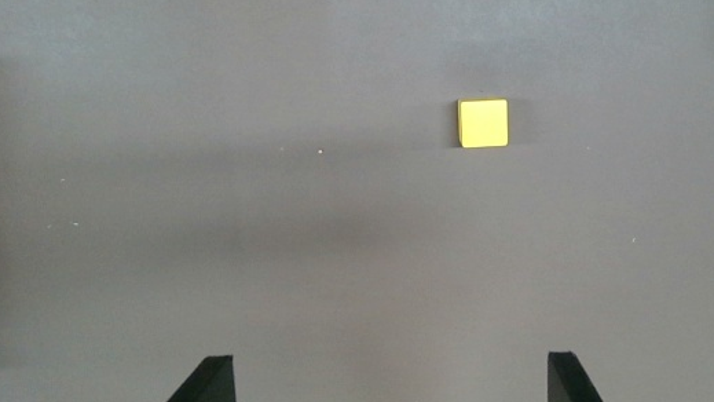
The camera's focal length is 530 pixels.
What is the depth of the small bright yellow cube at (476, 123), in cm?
56.2
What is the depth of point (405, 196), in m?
0.637
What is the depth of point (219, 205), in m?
0.639
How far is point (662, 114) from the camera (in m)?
0.618
